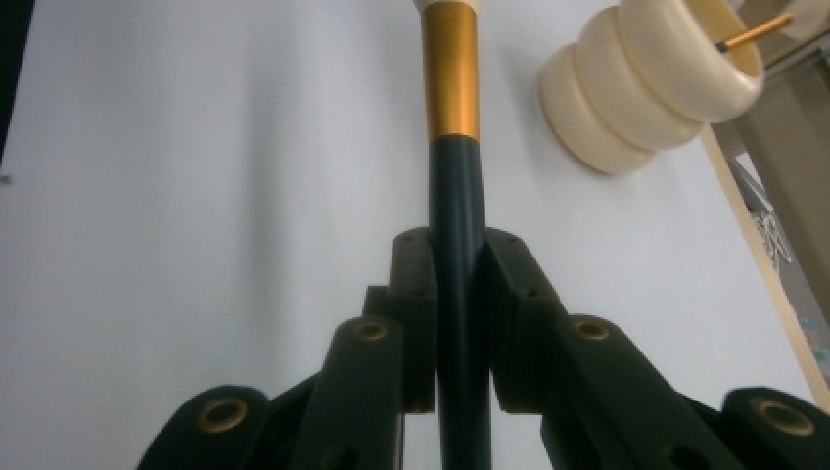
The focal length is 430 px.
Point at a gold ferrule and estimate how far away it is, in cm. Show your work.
Location: (453, 120)
Edge pixels: (426, 72), (477, 71)
Size in the image = sqrt((477 - 426)^2 + (72 - 71)^2) = 51 px
Physical size: about 1.2 cm
Distance = focal length * physical size / size in the image = 430 * 1.2 / 51 = 10.1 cm
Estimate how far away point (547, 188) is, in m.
0.271
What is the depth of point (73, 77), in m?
0.159
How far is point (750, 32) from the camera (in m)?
0.255
